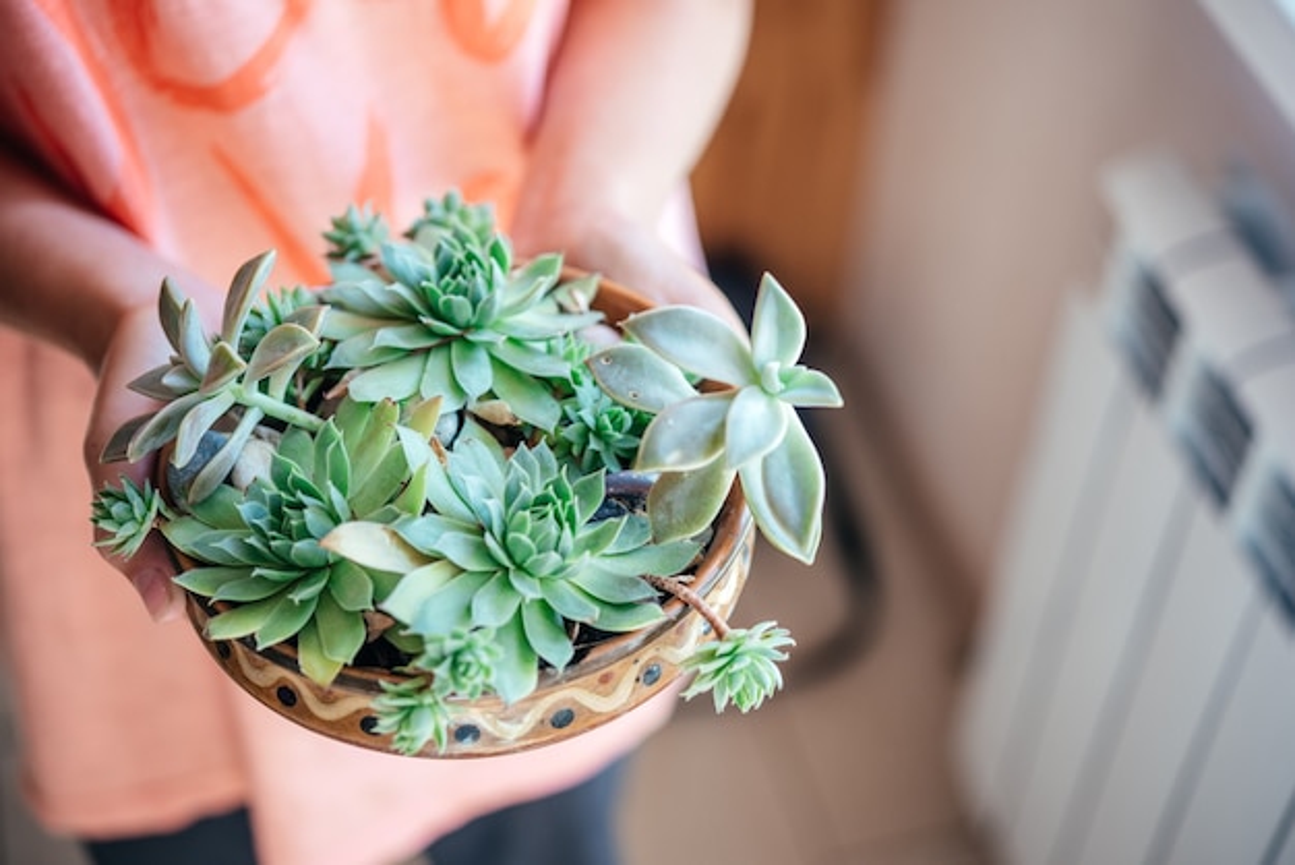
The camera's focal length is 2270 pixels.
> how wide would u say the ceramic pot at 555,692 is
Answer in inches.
approximately 6.3 inches
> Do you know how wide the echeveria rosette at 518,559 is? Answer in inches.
approximately 4.5 inches
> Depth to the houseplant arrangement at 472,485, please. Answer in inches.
approximately 29.6 inches
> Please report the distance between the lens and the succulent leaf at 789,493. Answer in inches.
approximately 28.7 inches
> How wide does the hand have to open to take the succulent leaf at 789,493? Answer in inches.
approximately 1.0 inches
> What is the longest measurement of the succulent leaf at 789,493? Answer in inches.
approximately 1.8 inches
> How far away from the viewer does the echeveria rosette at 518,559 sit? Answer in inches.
approximately 28.8 inches
